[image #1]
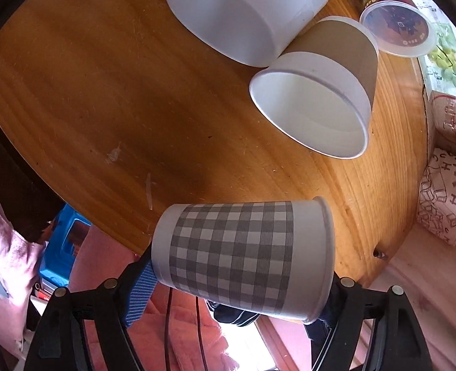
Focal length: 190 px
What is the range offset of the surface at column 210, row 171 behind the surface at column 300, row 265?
63 millimetres

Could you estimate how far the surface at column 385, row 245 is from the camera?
300 millimetres

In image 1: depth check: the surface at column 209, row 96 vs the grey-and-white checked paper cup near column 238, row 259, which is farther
the surface at column 209, row 96

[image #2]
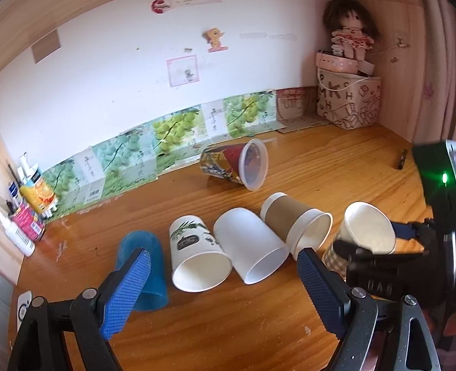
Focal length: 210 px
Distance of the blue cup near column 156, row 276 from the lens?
214 millimetres

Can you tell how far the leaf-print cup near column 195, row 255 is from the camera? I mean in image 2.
207 millimetres

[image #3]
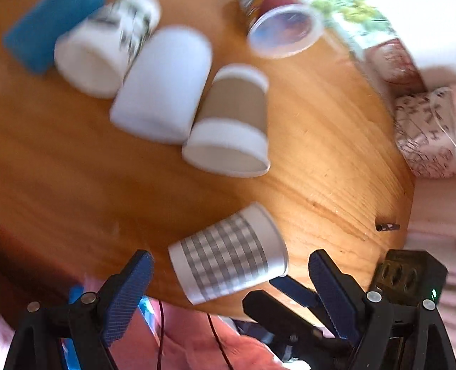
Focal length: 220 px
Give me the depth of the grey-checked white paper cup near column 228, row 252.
155 millimetres

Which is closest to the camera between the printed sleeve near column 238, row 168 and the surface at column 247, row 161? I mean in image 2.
the printed sleeve near column 238, row 168

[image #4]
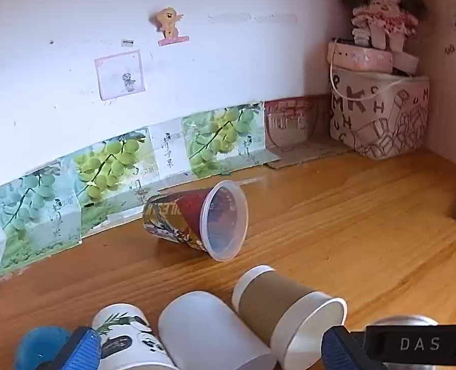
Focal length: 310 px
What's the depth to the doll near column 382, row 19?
477 millimetres

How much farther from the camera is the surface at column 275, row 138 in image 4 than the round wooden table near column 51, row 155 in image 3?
462 millimetres

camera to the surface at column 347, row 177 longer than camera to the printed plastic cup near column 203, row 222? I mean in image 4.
yes

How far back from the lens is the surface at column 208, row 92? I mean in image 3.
176 millimetres

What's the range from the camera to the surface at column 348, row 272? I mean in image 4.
318 millimetres

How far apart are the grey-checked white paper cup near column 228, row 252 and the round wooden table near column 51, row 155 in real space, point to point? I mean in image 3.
180 millimetres

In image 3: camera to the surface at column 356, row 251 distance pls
312 millimetres

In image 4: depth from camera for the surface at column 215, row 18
468 millimetres

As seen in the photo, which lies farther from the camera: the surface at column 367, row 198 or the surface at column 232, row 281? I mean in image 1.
the surface at column 367, row 198

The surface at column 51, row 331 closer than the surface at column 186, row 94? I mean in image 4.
yes

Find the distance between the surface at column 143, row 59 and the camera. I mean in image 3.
140 millimetres

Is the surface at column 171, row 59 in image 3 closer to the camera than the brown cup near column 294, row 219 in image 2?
yes

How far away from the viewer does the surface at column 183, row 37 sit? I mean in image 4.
463 millimetres

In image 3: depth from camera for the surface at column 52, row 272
146 millimetres

